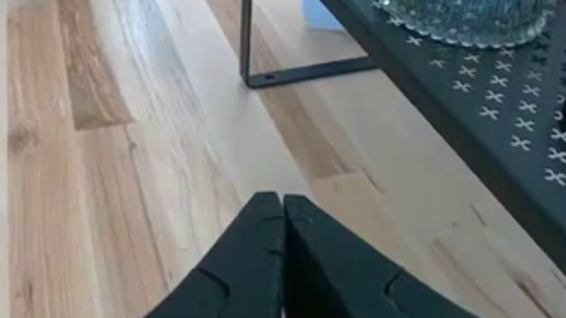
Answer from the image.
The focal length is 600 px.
In terms of distance from the camera, does the spot at pixel (409, 87) exceed the spot at pixel (317, 287)? Yep
Not the pixel distance, the real one: how far is the spot at pixel (221, 148) from the spot at pixel (409, 87) in cm? Round it. Digits only. 18
need distance the spot at pixel (317, 287) to the spot at pixel (195, 145)
Answer in cm. Round it. Digits only. 32
